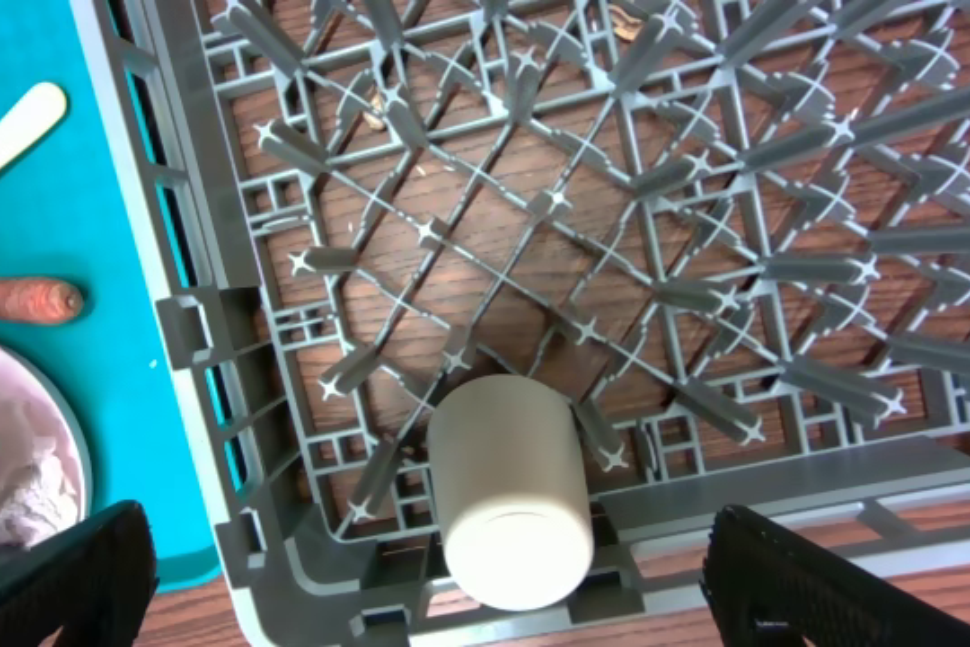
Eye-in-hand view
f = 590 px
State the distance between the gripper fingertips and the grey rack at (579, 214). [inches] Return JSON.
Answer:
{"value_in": 10}
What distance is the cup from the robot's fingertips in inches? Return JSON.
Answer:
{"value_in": 5}
